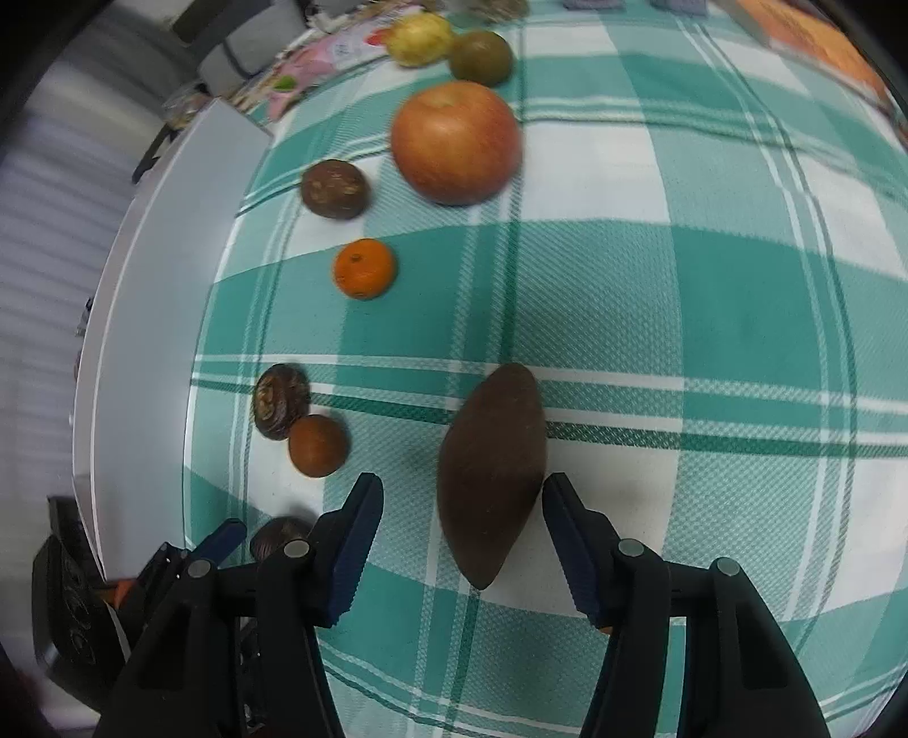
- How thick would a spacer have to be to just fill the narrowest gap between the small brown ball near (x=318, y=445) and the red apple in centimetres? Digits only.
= 12
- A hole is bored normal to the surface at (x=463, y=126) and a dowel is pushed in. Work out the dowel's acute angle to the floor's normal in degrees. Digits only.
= 36
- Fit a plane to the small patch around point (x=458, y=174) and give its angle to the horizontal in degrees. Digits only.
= 67
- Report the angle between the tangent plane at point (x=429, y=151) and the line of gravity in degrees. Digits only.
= 47
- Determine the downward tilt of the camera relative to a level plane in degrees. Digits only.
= 64
